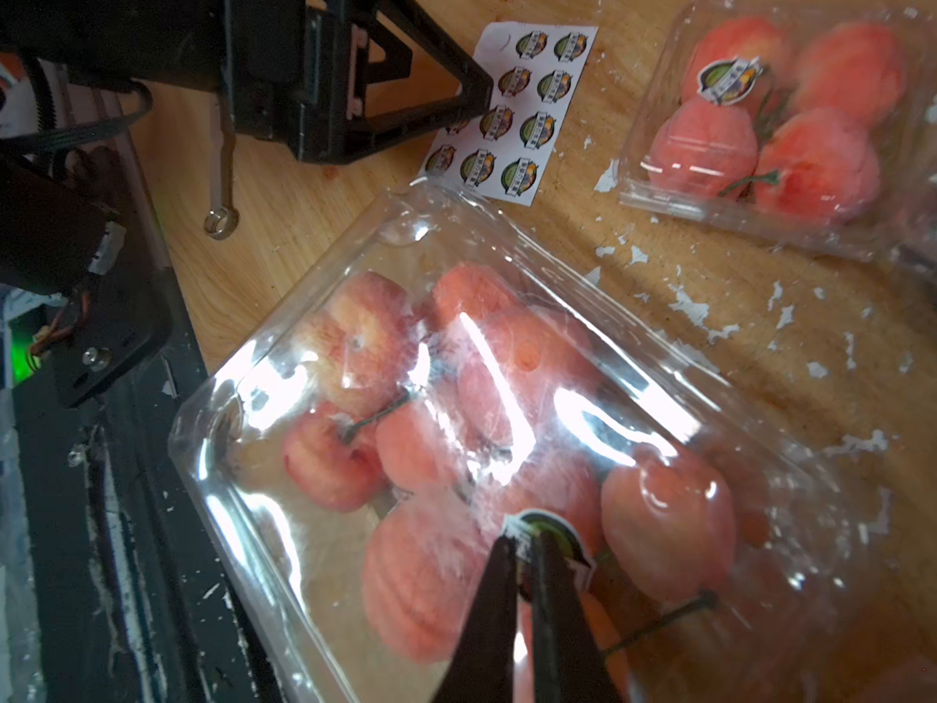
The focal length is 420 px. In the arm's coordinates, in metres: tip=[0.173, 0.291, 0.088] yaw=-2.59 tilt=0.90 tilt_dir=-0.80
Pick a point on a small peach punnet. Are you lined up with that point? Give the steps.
Small peach punnet: at (777, 112)
Spot straight below the gripper: (578, 540)
Gap right in the image ≈ 0.088 m
Gap up in the image ≈ 0.143 m
Image right, in the arm's axes = (cos(yaw), sin(yaw)) = (cos(-2.59), sin(-2.59)) = (-0.852, -0.524)
Image up, in the arm's axes = (-sin(yaw), cos(yaw)) = (0.524, -0.852)
Move = gap right × image right + gap up × image up = 0.088 × (-0.852, -0.524) + 0.143 × (0.524, -0.852) = (0.000, -0.168) m
Goal = tip + move = (0.173, 0.291) + (0.000, -0.168) = (0.173, 0.123) m
Distance to move = √(0.000² + (-0.168)²) = 0.168 m
Lined up (within 0.02 m)? 0.168 ≥ 0.02, so no
